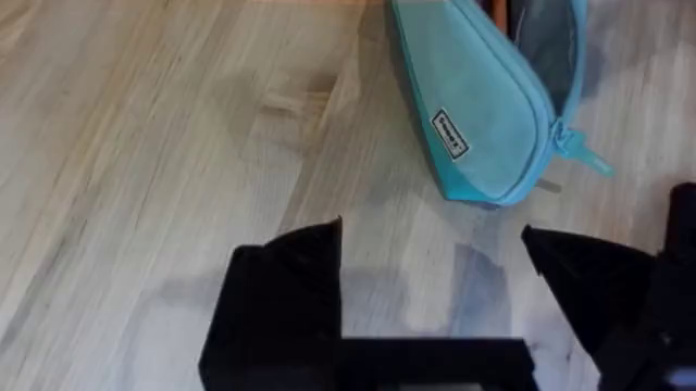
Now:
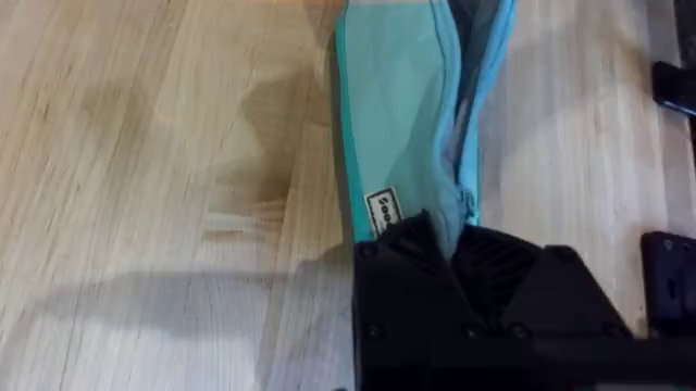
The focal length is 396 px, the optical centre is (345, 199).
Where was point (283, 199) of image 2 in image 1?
[328, 92]
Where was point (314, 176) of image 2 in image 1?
[357, 79]
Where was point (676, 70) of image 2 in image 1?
out of view
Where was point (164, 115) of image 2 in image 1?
[248, 15]
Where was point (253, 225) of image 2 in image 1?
[300, 108]
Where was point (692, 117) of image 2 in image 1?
out of view
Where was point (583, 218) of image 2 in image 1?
[608, 159]
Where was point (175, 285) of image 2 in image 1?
[235, 139]
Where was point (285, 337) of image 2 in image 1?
[310, 195]
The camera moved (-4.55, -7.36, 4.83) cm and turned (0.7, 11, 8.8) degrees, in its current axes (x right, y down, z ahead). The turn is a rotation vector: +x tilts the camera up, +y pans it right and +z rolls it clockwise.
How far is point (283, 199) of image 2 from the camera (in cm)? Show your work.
In image 1: (328, 92)
Lens distortion: small
Corrected for the turn = (328, 92) rotated by (-0.7, -11, -8.8) degrees = (234, 104)
Shift in y = 104 - 199 = -95 px
Pixels from centre = 104 - 199 = -95 px
Depth = (focal length · move down - pixels from centre · move ahead) / shift = (396 · (-7.36) - (-95) · 4.83) / (-95) = (-2914.56 - (-458.85)) / (-95) = -2455.71 / (-95) = 25.8 cm
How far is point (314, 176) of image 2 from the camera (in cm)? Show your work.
In image 1: (357, 79)
Lens distortion: small
Corrected for the turn = (357, 79) rotated by (-0.7, -11, -8.8) degrees = (262, 88)
Shift in y = 88 - 176 = -88 px
Pixels from centre = 88 - 199 = -111 px
Depth = (focal length · move down - pixels from centre · move ahead) / shift = (396 · (-7.36) - (-111) · 4.83) / (-88) = (-2914.56 - (-536.13)) / (-88) = -2378.43 / (-88) = 27.0 cm
